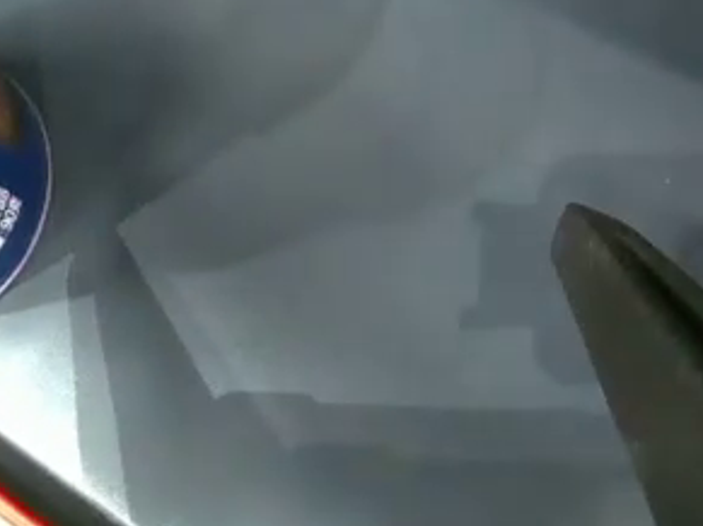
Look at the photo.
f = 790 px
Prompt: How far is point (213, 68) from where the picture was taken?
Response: Around 0.17 m

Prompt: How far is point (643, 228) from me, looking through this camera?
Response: Around 0.17 m

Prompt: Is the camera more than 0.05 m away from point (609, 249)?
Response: Yes

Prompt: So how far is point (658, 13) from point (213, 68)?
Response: Around 0.09 m

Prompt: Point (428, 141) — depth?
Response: Around 0.17 m

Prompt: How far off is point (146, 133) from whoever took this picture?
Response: Around 0.16 m

